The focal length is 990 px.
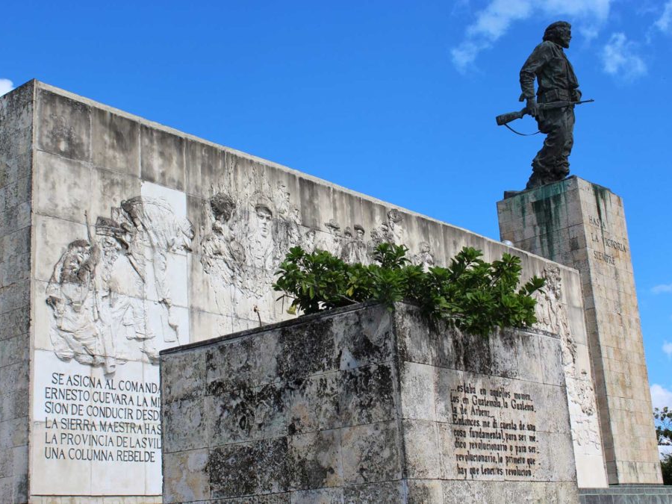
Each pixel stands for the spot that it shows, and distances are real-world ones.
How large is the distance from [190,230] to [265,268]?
1.43 meters

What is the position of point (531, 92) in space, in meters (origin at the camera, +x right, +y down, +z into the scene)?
(4.14, -3.39, 21.16)

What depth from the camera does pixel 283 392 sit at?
7.61m

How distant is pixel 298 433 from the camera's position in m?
7.47

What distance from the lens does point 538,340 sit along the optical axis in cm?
858

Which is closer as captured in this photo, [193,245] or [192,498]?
[192,498]

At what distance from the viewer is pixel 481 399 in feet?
25.6

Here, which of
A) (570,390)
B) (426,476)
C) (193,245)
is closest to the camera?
(426,476)

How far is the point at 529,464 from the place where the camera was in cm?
806

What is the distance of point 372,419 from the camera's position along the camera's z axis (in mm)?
7130

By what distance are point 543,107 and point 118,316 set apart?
12.9 m

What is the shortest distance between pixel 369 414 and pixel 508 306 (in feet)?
4.98

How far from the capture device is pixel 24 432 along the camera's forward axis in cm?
975

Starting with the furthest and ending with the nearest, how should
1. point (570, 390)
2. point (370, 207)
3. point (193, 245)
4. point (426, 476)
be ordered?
point (570, 390), point (370, 207), point (193, 245), point (426, 476)

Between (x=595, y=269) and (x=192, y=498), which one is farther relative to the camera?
(x=595, y=269)

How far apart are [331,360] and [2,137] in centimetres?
554

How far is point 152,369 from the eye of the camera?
11156 millimetres

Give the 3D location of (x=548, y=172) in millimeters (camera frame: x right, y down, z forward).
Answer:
(4592, -1711, 21560)

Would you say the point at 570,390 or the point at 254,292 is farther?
the point at 570,390

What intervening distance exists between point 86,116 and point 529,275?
10.9 m

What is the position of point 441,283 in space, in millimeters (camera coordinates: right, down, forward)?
(807, 240, 7607)

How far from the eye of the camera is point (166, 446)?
825 centimetres

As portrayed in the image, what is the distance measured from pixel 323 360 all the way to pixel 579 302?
14288 millimetres
